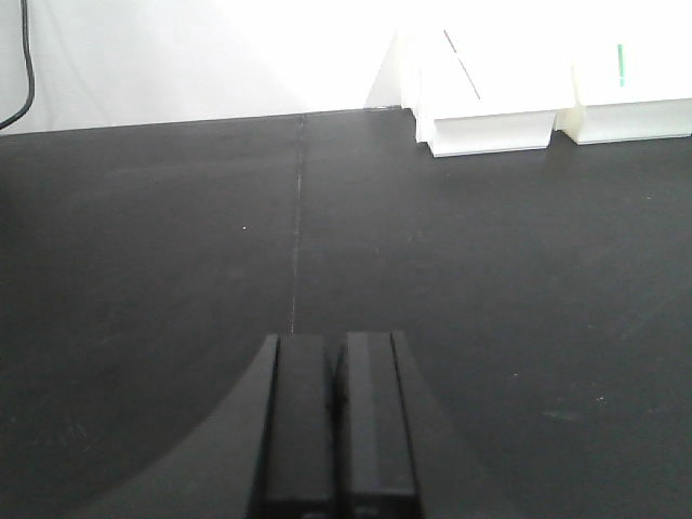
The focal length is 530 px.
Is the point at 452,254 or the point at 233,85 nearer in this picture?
the point at 452,254

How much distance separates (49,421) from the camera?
0.309 meters

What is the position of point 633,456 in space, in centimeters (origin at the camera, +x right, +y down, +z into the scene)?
(14.9, 11.0, 26.6)

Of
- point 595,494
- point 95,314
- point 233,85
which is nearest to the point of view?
point 595,494

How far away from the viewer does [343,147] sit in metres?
0.658

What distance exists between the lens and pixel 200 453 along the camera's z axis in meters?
0.075

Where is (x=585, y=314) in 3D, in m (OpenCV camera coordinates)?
(0.170, 0.053, 0.361)

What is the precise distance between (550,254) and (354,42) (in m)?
0.456

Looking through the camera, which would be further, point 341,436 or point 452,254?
point 452,254

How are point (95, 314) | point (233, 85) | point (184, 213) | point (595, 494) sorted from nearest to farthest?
point (595, 494)
point (95, 314)
point (184, 213)
point (233, 85)

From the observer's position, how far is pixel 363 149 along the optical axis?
650 mm

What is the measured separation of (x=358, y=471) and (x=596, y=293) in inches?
13.95

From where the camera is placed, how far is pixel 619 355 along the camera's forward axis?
1.071ft

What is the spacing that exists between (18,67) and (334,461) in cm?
84.4

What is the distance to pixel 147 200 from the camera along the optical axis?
1.845 feet

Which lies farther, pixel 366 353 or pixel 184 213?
pixel 184 213

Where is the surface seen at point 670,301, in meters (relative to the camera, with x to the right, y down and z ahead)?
(0.230, 0.045, 0.366)

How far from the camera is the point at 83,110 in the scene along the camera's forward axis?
784 mm

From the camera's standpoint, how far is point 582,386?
30.8 centimetres

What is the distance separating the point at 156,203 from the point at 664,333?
0.458 metres

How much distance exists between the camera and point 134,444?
291 millimetres

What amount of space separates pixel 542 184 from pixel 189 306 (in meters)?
0.357

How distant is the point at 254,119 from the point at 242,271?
0.401 meters
